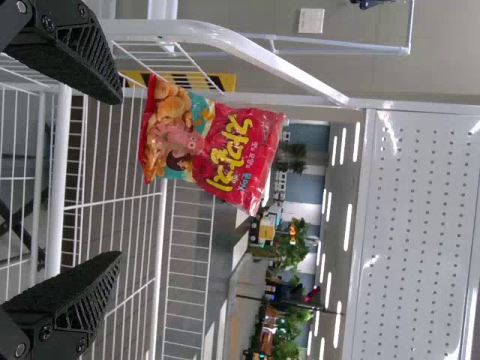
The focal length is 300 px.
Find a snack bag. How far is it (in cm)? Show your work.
Position in the image: (207, 142)
Edges: (142, 126), (270, 165)
Size in pixels = sqrt((270 - 142)**2 + (165 - 126)**2) = 134 px
Real size ~ 21.1 cm
Depth = focal length * real size / size in pixels = 300 * 21.1 / 134 = 47.2 cm
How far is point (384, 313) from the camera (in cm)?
48.0
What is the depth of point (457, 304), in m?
0.463
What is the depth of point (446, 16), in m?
1.343
